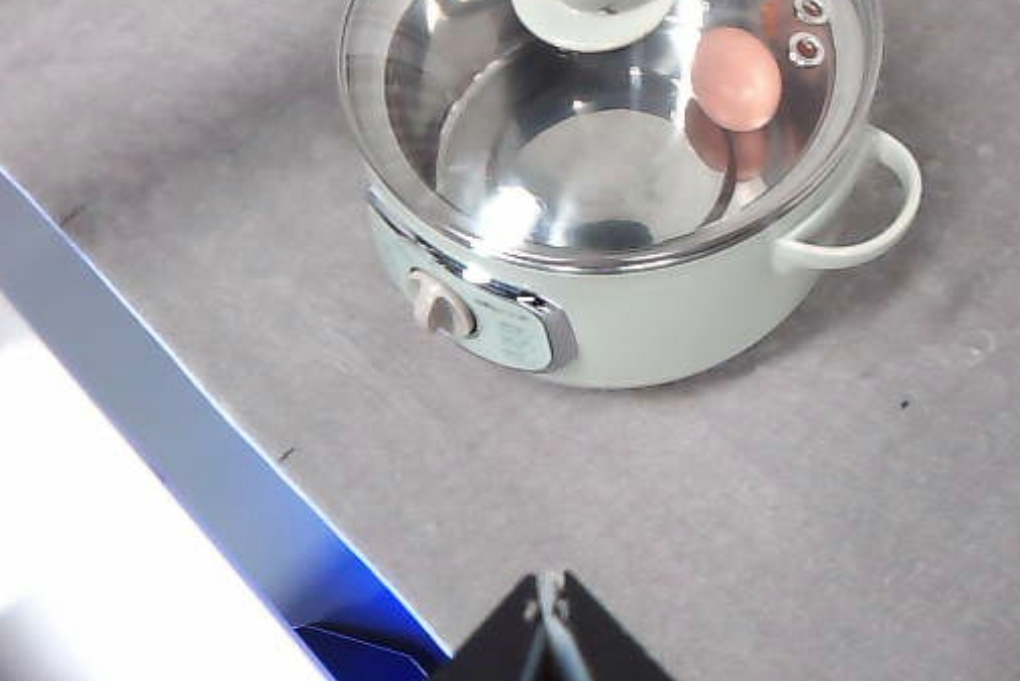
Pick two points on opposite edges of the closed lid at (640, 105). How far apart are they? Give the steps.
Real size: about 23.0 cm
Edges: (346, 105), (867, 105)
Size in the image = 867 - 346 = 521 px
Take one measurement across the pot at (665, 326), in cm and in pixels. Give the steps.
Real size: about 23.8 cm
Edges: (364, 164), (918, 164)
Size in the image = 918 - 364 = 554 px
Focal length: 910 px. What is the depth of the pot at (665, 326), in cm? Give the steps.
Distance from the camera = focal length * real size / size in the image = 910 * 23.8 / 554 = 39.1 cm
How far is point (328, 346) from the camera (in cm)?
51.8
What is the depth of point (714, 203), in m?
0.484
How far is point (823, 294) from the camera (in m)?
0.503
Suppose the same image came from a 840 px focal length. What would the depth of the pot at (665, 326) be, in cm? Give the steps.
Distance from the camera = focal length * real size / size in the image = 840 * 23.8 / 554 = 36.1 cm
